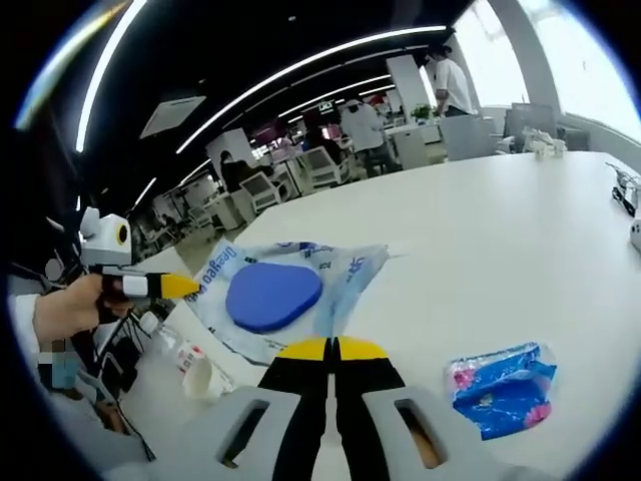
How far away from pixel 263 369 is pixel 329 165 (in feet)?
8.361

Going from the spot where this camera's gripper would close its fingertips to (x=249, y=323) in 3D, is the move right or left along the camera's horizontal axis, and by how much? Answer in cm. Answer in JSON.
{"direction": "left", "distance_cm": 7.9}

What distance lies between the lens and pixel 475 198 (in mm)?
473

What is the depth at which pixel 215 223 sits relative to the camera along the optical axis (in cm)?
422.6

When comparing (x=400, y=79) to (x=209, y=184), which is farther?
(x=209, y=184)

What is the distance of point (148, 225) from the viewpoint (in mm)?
4057

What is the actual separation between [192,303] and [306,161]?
2.713m

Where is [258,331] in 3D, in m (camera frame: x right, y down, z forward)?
(-0.059, 0.073, 0.159)

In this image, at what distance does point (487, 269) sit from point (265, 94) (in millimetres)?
5692

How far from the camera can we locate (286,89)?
13.929ft

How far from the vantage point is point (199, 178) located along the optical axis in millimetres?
4903

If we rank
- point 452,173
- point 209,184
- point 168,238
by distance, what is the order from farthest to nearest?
point 209,184 → point 168,238 → point 452,173

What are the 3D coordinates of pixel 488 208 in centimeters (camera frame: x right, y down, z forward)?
(39.4, -8.6, 41.3)

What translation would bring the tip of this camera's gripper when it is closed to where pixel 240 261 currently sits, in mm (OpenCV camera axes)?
(-118, -34, 110)

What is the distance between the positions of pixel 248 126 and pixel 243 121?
8.90 inches

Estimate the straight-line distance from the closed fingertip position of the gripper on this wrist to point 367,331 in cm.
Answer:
18.9

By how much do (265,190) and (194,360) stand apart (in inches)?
109.83

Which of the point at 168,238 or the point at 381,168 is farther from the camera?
the point at 168,238

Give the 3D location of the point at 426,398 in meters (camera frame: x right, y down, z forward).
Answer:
(0.031, 0.050, 0.050)

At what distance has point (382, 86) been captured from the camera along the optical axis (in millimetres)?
4158

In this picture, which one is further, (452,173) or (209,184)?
(209,184)

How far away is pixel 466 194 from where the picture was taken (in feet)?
1.664

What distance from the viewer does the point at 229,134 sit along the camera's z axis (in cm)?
487.2

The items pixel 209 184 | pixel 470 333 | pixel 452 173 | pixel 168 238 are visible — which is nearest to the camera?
pixel 470 333

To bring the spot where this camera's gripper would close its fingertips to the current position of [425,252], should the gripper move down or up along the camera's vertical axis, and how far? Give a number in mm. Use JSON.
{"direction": "up", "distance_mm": 39}

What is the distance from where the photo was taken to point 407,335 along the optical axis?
0.860 feet

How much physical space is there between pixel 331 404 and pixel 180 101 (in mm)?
3477
